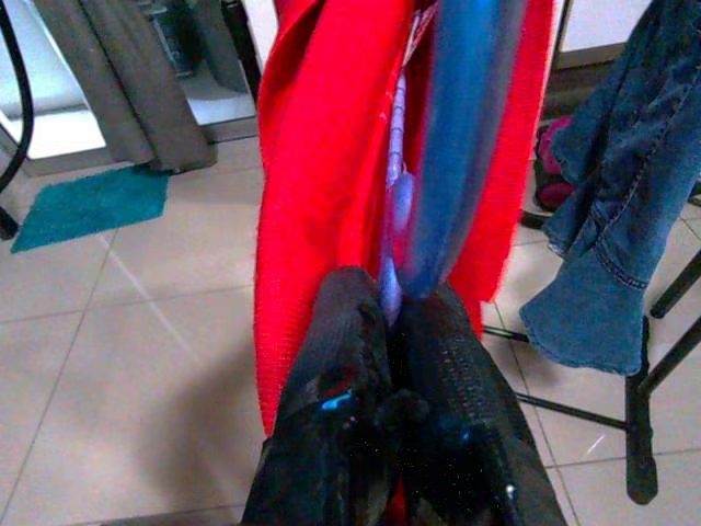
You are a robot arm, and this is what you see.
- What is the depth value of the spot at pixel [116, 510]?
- 0.838 meters
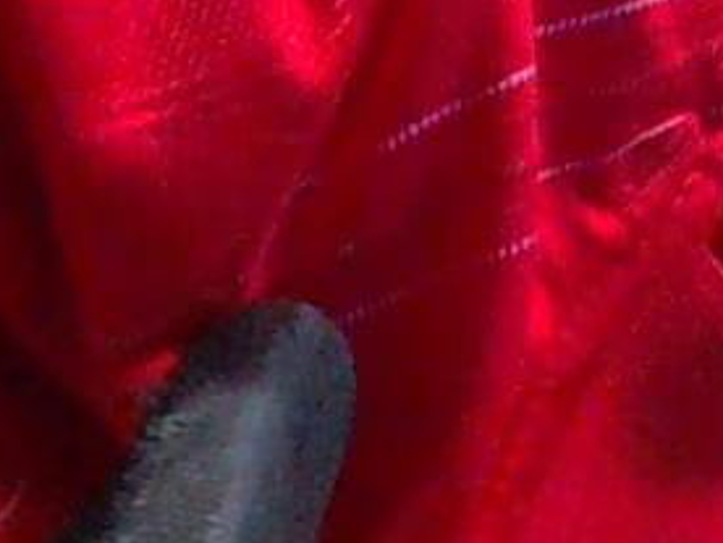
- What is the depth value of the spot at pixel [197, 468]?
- 0.073 meters
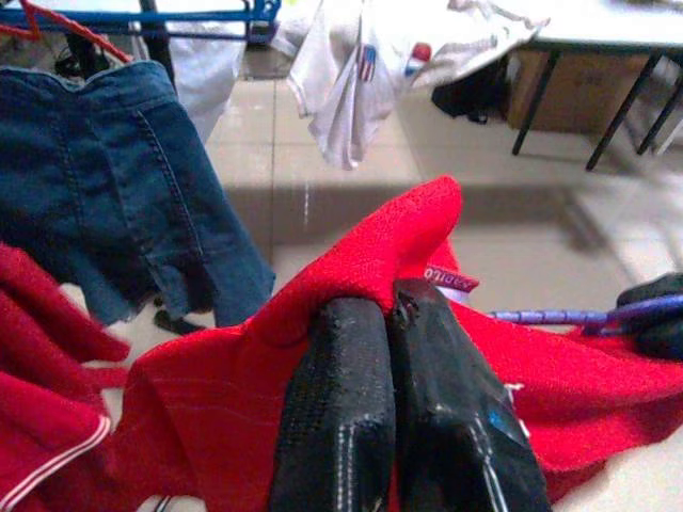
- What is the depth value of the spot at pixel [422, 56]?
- 0.654 meters
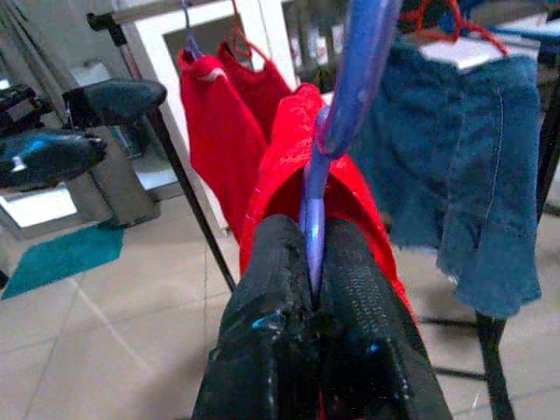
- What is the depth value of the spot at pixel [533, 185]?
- 0.440 meters
